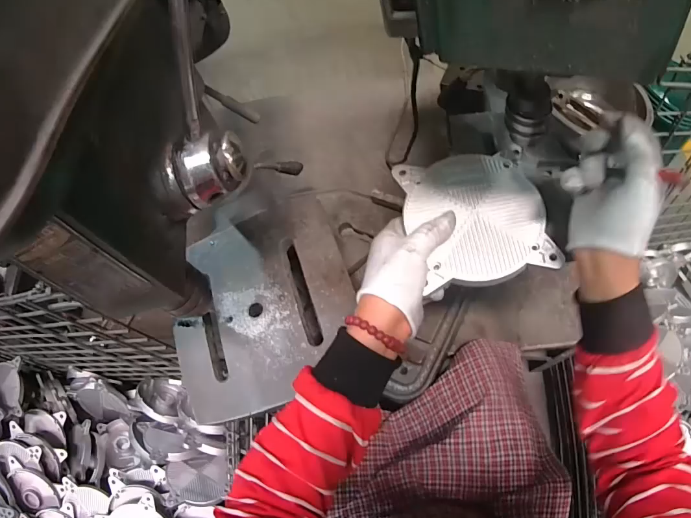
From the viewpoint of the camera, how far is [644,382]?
253 mm

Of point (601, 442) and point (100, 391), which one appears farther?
point (100, 391)

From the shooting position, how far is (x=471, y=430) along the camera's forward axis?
500 mm

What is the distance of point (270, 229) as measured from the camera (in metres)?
0.535

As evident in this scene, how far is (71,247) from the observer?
0.225 meters

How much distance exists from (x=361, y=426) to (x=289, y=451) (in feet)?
0.219

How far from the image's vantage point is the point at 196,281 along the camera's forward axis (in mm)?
390

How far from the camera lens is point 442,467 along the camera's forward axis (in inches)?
19.59

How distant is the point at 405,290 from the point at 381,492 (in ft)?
1.138

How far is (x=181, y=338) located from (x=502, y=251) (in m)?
0.413

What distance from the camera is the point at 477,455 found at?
48.4 centimetres

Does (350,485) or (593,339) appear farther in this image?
(350,485)

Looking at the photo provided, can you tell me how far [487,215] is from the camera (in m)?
0.365

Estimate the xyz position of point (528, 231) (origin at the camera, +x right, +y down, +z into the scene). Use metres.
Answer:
(0.172, -0.026, 0.348)

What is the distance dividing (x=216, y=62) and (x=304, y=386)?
1.256 metres

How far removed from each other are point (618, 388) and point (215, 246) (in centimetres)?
51.7

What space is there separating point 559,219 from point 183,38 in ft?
1.210

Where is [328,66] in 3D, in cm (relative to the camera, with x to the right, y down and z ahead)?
(-6.6, -63.9, 121.7)

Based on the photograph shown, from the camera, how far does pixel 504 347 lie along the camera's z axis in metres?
0.617

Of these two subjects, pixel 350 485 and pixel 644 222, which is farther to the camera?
pixel 350 485

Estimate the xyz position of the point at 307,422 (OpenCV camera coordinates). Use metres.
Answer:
(-0.034, 0.138, 0.317)

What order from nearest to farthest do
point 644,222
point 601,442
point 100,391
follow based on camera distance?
point 644,222 < point 601,442 < point 100,391

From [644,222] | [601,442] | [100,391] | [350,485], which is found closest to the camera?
[644,222]
